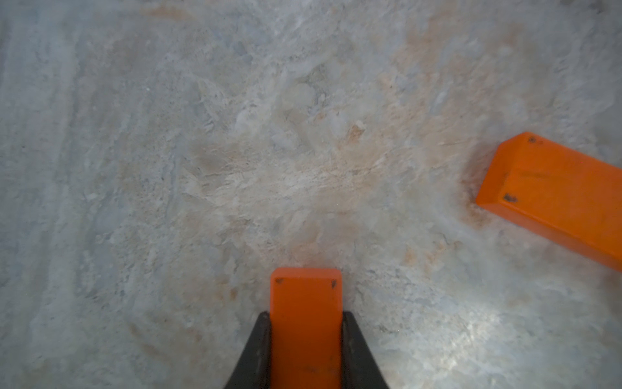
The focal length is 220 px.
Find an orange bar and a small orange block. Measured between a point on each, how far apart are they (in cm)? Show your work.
Orange bar: pixel (305, 290), depth ≈ 8.6 cm
Small orange block: pixel (547, 188), depth ≈ 8.4 cm
Gap across the image ≈ 10.1 cm
Depth gap = 8.6 − 8.4 = 0.2 cm
Total distance = √(gap across the image² + depth gap²) = √(10.1² + 0.2²) = 10.1 cm
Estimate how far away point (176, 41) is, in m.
0.12
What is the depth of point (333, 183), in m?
0.10
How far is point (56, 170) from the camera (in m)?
0.12
